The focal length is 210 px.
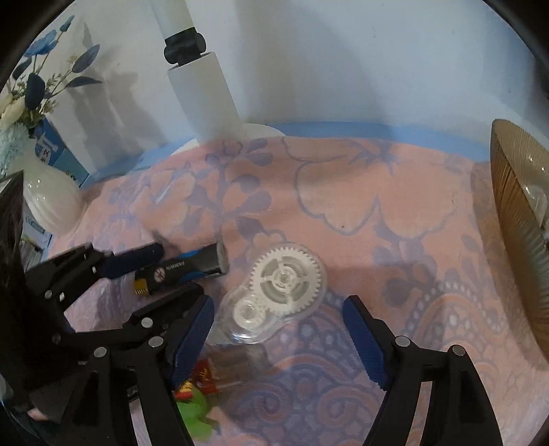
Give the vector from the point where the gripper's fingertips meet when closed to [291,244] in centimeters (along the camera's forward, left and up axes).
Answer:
(1.2, -0.9, 3.6)

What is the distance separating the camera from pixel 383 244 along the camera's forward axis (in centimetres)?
13.1

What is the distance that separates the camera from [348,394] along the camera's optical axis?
92 millimetres

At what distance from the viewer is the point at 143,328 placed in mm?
92

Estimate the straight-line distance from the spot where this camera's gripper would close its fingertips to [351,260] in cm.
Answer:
5.4

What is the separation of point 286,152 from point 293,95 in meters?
0.106

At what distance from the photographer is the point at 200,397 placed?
0.093 m

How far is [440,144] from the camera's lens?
184mm

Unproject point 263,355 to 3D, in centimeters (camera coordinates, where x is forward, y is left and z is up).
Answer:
(11.2, 0.8, -6.6)

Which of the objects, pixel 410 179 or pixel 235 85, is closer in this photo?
pixel 410 179

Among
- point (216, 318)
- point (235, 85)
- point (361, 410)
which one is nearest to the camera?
point (361, 410)

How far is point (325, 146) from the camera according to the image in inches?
6.66

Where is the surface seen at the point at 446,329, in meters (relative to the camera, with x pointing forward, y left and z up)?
(0.094, -0.109, -0.055)

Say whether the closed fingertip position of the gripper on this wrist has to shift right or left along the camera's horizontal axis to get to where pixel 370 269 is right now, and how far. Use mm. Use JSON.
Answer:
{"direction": "right", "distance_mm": 59}

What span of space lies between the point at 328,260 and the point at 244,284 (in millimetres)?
57

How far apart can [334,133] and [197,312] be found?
0.741 ft

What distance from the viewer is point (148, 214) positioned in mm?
171

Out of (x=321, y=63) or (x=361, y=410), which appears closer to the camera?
(x=361, y=410)

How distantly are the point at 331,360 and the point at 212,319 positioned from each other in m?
0.071

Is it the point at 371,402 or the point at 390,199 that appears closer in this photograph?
the point at 371,402

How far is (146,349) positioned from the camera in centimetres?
6.1

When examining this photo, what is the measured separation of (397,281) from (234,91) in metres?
0.261

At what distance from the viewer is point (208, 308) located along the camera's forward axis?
0.330 feet

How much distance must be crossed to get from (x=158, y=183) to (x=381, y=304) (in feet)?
0.713

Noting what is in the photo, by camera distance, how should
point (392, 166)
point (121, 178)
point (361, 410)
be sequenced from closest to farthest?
point (361, 410)
point (392, 166)
point (121, 178)

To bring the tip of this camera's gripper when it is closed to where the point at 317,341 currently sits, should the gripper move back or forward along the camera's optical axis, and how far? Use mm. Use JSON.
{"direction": "back", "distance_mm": 18}

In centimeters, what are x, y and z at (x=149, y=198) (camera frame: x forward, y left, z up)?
(17.8, 12.5, 4.5)
